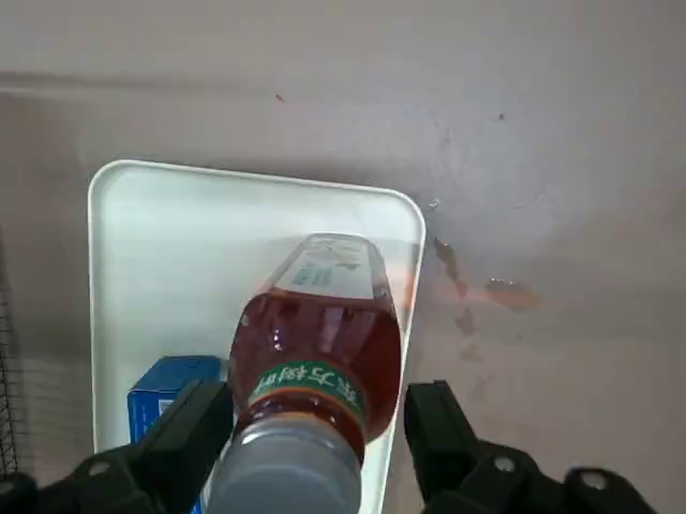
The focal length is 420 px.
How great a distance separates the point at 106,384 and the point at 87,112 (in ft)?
0.763

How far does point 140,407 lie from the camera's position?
0.302 meters

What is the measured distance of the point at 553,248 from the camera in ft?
1.097

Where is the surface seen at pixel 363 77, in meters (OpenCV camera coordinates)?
(0.013, -0.138, 0.310)

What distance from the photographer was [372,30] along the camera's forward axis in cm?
30.3

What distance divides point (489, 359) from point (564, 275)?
93mm

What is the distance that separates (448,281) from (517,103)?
14.6 centimetres

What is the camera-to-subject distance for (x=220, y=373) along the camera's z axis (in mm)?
358

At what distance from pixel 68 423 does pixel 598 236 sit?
1.620 ft

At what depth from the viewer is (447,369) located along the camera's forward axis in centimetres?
36.0

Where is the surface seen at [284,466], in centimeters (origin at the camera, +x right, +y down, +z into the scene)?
(-1.5, 5.0, 10.0)

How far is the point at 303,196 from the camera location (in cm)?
32.8

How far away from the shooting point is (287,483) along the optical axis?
0.324 ft

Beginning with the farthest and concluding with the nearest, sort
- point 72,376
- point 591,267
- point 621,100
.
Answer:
point 72,376 > point 591,267 > point 621,100

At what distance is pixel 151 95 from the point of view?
1.036 feet

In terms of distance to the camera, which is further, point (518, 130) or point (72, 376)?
point (72, 376)

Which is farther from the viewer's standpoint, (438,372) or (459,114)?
(438,372)

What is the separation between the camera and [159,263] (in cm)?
34.3

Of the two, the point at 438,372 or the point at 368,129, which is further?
the point at 438,372

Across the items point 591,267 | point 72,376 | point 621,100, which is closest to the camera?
point 621,100

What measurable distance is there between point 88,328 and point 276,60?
0.904 feet

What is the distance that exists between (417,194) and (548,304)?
0.474 ft

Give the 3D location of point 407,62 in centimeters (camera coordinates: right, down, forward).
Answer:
(4.6, -14.8, 30.7)
